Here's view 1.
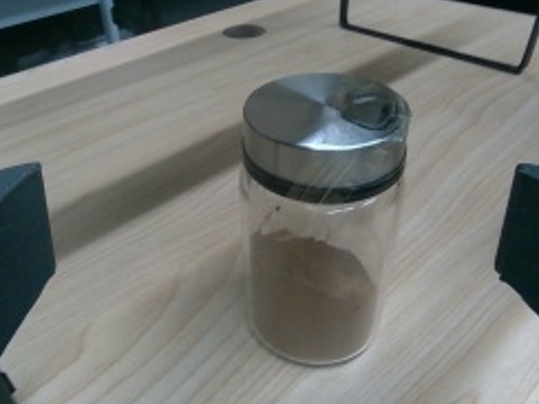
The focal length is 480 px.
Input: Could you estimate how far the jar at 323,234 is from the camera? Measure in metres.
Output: 0.206 meters
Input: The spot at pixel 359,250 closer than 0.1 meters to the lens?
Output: no
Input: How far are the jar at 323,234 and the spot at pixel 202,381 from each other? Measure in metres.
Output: 0.107 meters
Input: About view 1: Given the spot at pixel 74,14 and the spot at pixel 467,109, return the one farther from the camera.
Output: the spot at pixel 74,14
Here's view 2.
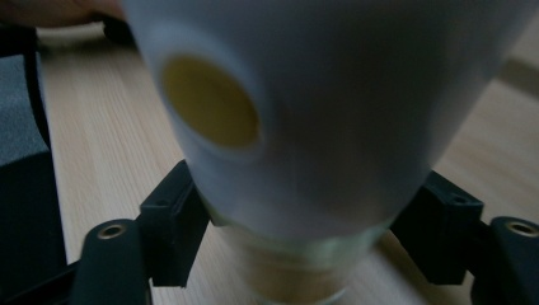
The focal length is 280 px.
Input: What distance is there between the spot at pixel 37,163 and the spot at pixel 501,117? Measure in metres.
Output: 0.350 meters
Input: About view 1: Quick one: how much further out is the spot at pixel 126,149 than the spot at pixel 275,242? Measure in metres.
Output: 0.222 meters
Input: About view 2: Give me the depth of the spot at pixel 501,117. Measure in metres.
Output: 0.172 meters
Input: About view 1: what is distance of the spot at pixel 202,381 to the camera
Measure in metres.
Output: 0.250 meters
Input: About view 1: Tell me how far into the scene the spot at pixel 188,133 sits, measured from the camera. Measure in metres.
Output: 0.458 meters
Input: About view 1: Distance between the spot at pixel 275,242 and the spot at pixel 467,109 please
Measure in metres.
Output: 0.335 meters
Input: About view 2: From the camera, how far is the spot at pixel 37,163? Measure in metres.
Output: 0.233 meters
